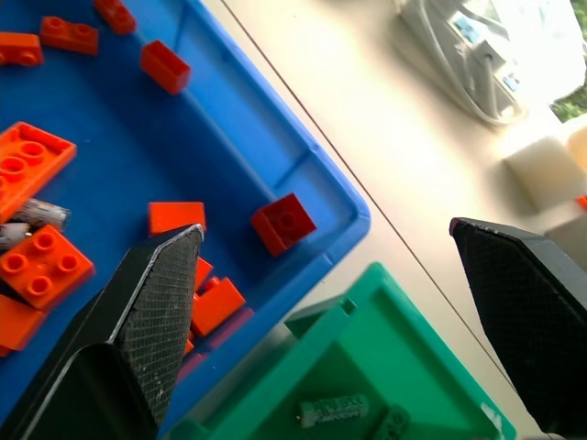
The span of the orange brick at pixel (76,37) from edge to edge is 17 mm.
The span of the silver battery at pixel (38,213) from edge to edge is 13 mm.
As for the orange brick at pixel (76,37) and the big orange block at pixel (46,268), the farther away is the orange brick.
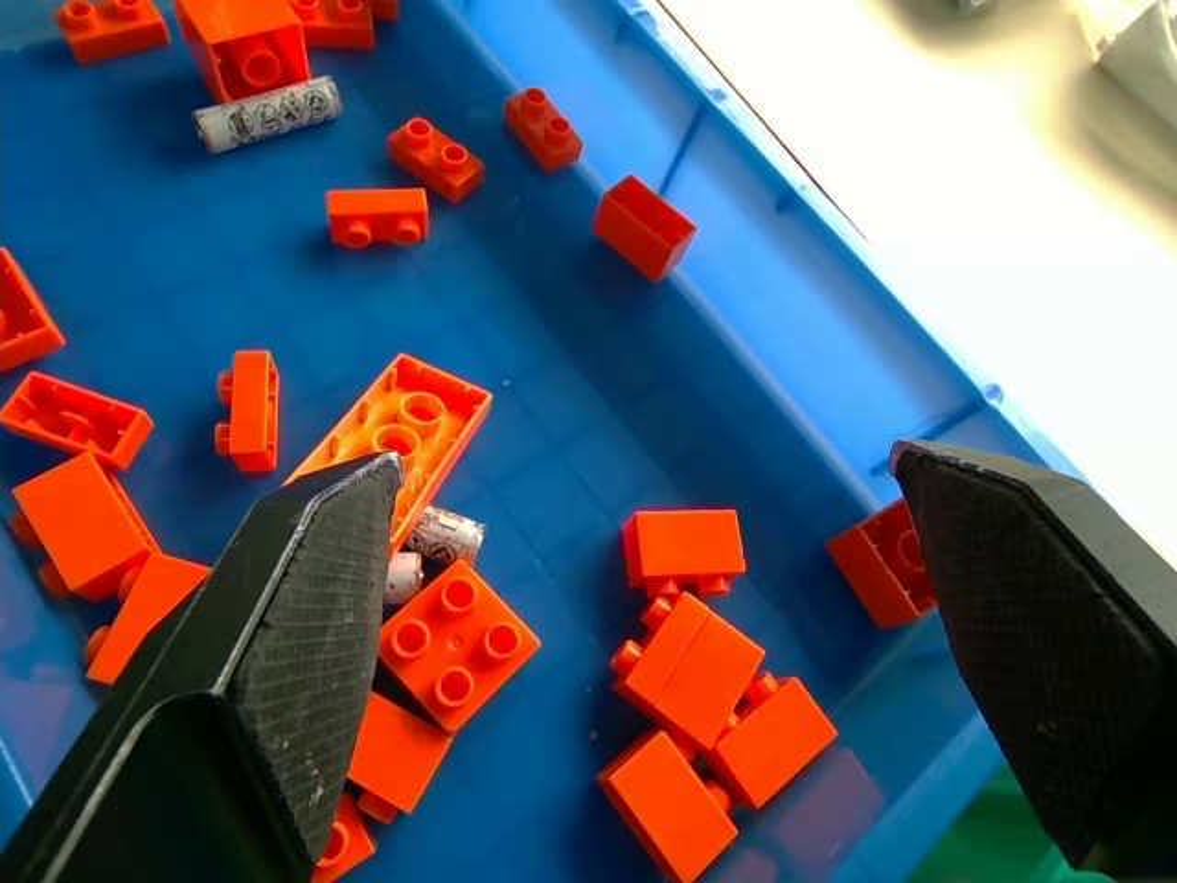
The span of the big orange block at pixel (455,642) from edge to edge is 28 mm.
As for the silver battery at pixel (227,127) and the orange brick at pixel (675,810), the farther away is the silver battery.
